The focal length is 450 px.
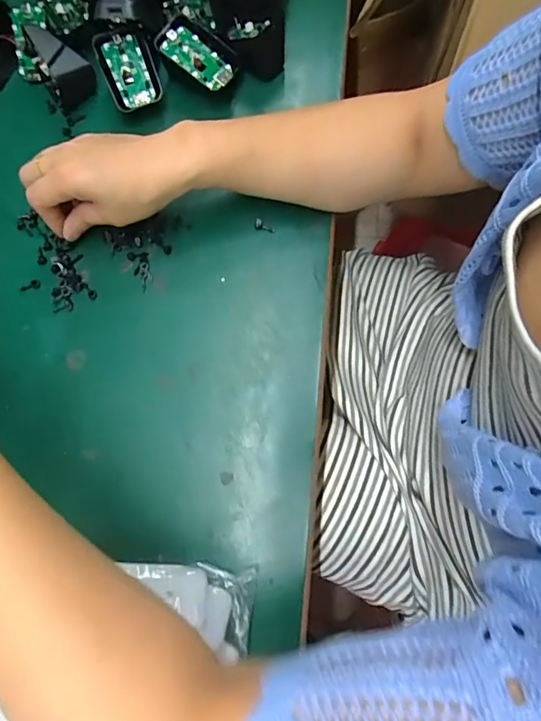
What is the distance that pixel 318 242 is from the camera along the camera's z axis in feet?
1.21

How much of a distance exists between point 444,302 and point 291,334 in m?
0.20

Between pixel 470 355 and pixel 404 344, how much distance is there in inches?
4.12

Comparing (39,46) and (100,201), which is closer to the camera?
(100,201)

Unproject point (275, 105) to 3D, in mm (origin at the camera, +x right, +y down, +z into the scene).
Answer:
(4, -237, 410)

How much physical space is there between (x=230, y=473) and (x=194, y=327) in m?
0.12

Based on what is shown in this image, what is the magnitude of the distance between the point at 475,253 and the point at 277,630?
34.0 cm

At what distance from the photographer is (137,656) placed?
189mm

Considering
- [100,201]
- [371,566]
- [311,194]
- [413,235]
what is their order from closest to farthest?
[100,201] → [311,194] → [371,566] → [413,235]

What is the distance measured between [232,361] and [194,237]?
111 mm

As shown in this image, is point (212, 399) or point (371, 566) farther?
point (371, 566)

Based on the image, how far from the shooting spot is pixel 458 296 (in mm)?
347

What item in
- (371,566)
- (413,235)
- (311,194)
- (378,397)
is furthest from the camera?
(413,235)

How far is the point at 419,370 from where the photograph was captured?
0.45 meters

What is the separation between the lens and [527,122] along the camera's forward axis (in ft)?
0.87

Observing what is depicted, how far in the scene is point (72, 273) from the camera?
368mm

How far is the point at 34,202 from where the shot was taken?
1.073 feet

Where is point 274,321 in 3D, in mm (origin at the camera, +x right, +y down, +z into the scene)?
(3, -32, 362)

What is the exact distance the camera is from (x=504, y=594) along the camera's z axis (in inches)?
7.31

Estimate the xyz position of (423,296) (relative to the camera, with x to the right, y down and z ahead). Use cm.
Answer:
(16.4, -7.1, 48.9)

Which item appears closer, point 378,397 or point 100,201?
point 100,201

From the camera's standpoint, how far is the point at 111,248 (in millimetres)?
373

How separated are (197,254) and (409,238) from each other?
1.603ft
